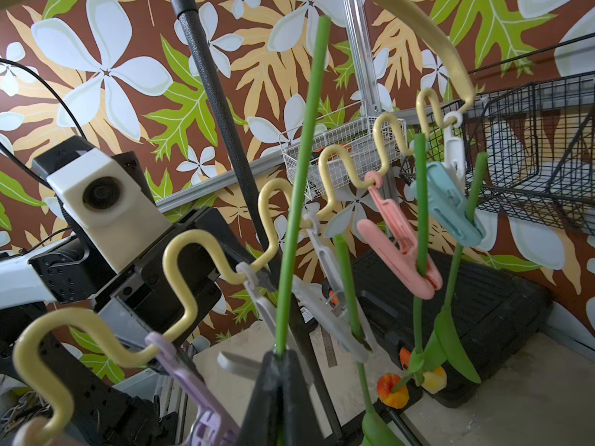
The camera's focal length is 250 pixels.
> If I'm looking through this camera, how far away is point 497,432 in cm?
38.3 cm
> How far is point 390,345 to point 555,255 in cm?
30.8 cm
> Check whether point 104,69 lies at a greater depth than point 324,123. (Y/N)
N
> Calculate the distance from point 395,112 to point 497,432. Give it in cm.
60.2 cm
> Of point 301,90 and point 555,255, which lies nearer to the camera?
point 555,255
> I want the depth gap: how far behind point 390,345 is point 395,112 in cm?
16.6 cm
